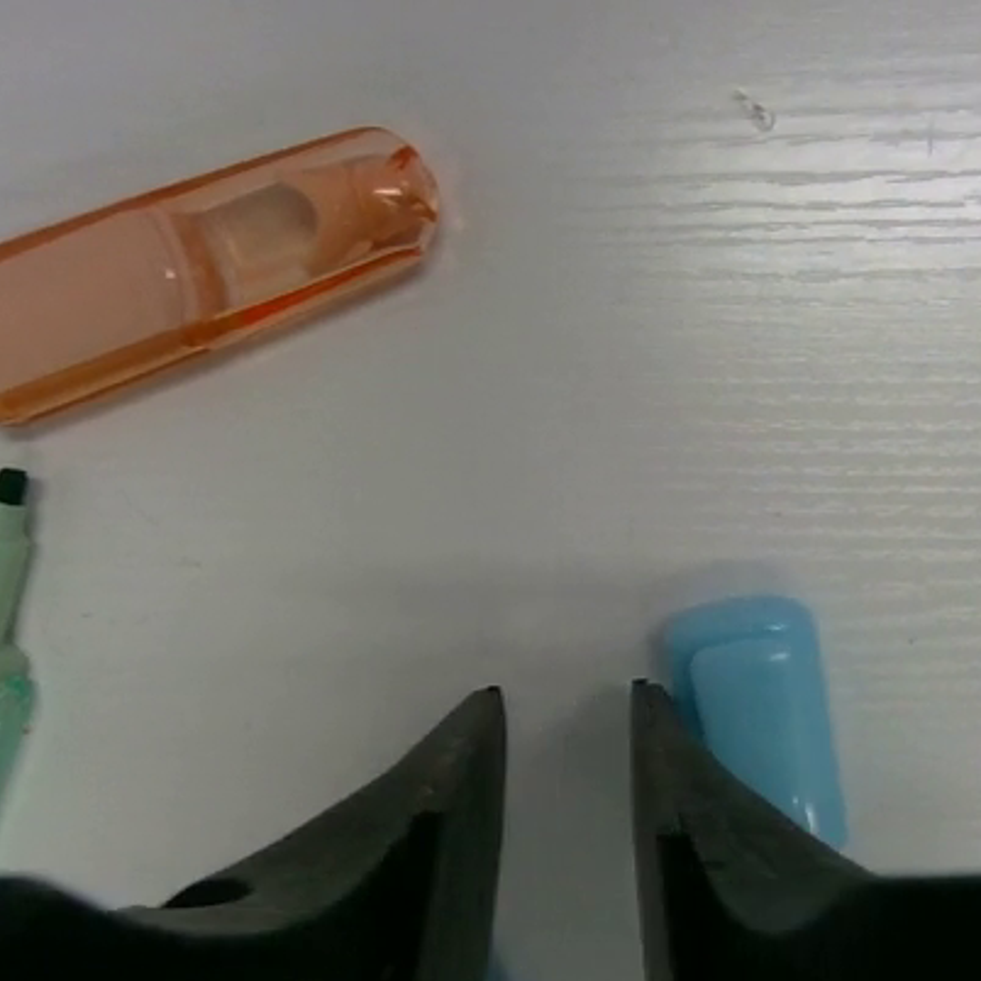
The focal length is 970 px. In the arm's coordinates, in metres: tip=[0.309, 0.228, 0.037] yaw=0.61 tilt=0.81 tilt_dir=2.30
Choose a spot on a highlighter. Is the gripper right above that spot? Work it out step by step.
Highlighter: at (28, 328)
Spot straight below the gripper: (576, 698)
Gap right in the image ≈ -0.082 m
Gap up in the image ≈ 0.060 m
Image right, in the arm's axes = (cos(yaw), sin(yaw)) = (cos(0.61), sin(0.61)) = (0.820, 0.573)
Image up, in the arm's axes = (-sin(yaw), cos(yaw)) = (-0.573, 0.820)
Move = gap right × image right + gap up × image up = -0.082 × (0.820, 0.573) + 0.060 × (-0.573, 0.820) = (-0.102, 0.002) m
Goal = tip + move = (0.309, 0.228) + (-0.102, 0.002) = (0.207, 0.230) m
Distance to move = √((-0.102)² + 0.002²) = 0.102 m
Lined up (within 0.02 m)? 0.102 ≥ 0.02, so no
